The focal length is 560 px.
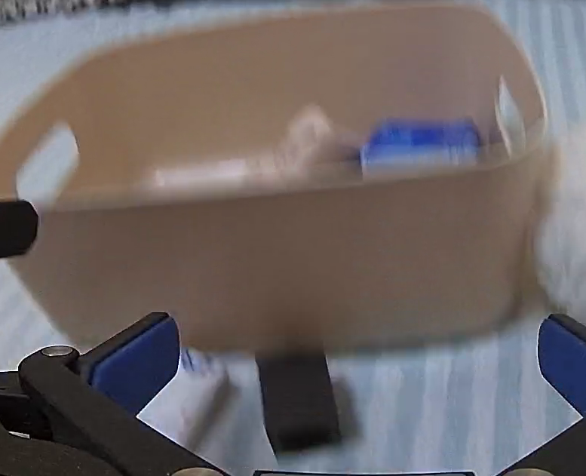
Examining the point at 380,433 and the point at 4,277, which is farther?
the point at 4,277

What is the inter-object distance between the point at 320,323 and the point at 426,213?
83 mm

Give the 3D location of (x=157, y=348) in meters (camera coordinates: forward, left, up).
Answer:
(0.124, 0.031, -0.025)

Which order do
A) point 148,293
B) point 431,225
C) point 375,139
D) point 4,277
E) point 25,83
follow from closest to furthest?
point 431,225 < point 148,293 < point 375,139 < point 4,277 < point 25,83

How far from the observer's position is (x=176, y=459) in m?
0.07

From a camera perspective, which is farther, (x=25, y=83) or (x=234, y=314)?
(x=25, y=83)

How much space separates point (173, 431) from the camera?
256 mm

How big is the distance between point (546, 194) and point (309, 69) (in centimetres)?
21.4

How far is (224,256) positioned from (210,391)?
0.251 feet

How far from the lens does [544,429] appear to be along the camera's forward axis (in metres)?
0.23

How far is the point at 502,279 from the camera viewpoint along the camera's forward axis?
0.25 m

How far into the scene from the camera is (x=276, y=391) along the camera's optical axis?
0.25 meters

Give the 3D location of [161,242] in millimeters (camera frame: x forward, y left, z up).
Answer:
(235, 56, -2)

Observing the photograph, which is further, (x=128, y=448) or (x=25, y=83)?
(x=25, y=83)

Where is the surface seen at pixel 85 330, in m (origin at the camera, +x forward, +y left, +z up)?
(0.305, 0.119, -0.054)

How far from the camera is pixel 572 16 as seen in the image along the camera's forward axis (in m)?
0.54

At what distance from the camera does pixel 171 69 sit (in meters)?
0.40

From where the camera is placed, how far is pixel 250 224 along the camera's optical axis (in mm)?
221

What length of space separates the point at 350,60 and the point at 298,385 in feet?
0.76

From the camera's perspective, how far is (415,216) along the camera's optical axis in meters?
0.21

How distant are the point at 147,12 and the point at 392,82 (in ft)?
1.62

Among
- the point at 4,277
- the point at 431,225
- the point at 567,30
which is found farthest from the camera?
the point at 567,30

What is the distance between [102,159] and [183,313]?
19.4 cm
